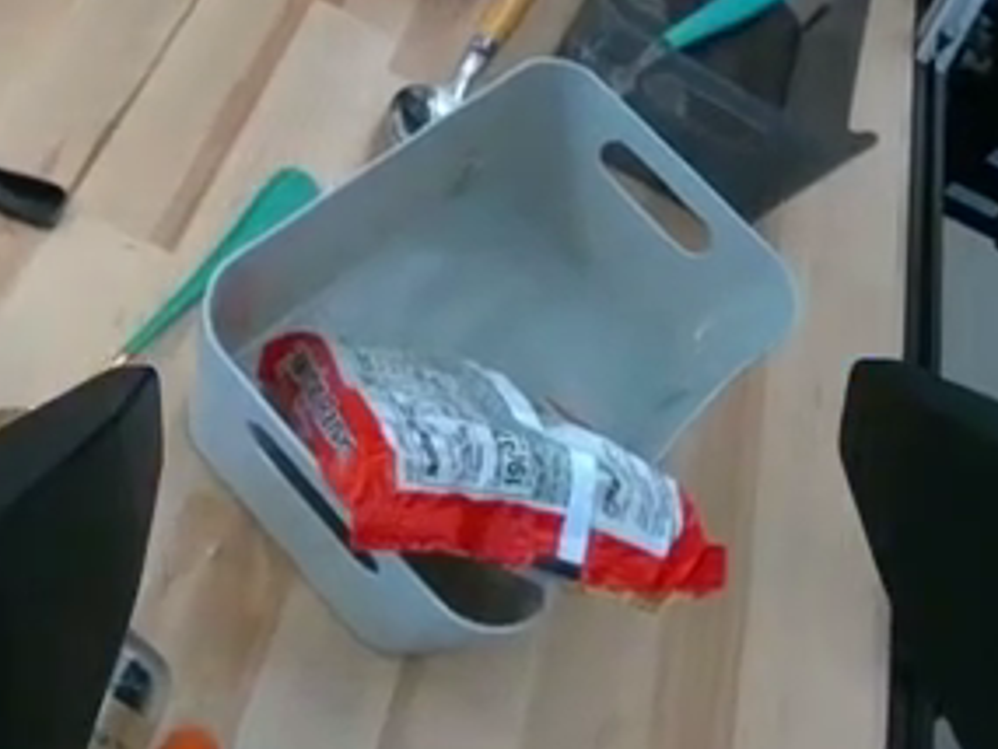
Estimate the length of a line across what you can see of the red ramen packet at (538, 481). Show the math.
Real size ~ 12.9 cm
Edges: (255, 424), (694, 513)
Size in pixels = sqrt((694 - 255)**2 + (513 - 424)**2) = 448 px
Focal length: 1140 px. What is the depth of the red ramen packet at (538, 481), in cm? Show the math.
Depth = focal length * real size / size in pixels = 1140 * 12.9 / 448 = 32.8 cm
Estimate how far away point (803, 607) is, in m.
0.436
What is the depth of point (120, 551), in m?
0.095
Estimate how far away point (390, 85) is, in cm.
50.7
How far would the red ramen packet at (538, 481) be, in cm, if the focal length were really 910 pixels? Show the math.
Depth = focal length * real size / size in pixels = 910 * 12.9 / 448 = 26.2 cm
